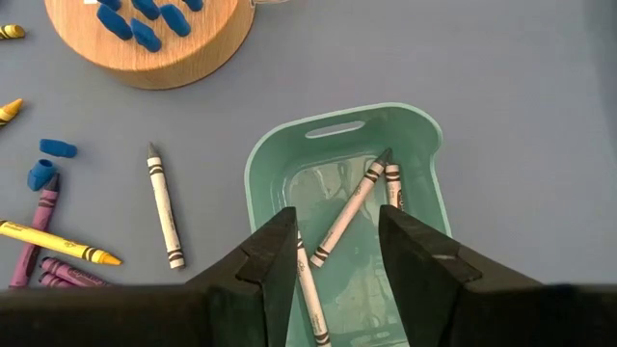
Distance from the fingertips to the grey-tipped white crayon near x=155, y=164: 16.4 centimeters.
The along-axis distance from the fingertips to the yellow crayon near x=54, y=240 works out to 8.6 centimeters.
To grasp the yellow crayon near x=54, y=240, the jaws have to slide left.
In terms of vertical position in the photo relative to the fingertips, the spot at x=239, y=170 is further up.
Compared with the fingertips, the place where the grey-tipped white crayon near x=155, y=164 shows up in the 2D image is higher.
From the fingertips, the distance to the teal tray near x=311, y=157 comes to 11.1 centimeters.
